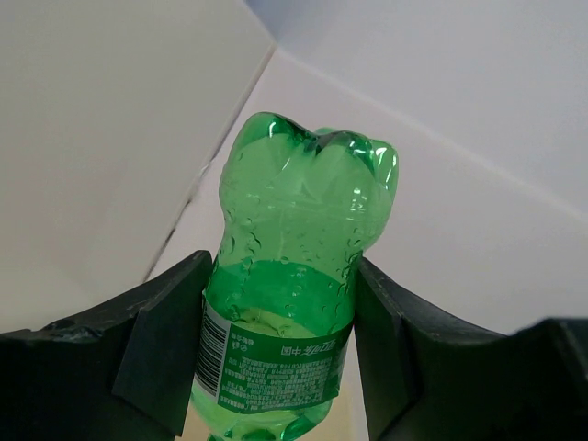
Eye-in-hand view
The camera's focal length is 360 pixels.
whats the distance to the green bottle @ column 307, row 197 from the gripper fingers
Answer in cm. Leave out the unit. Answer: 4.6
